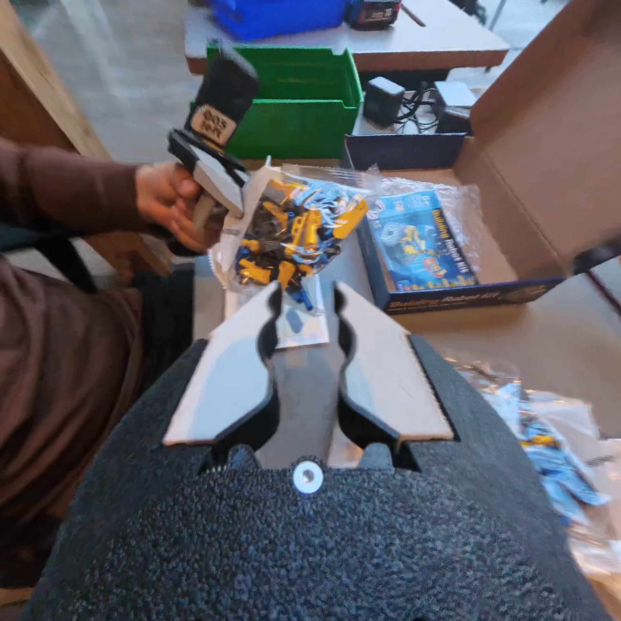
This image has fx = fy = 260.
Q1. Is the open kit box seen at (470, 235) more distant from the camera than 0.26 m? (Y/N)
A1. Y

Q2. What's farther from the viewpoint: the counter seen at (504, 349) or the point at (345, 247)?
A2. point at (345, 247)

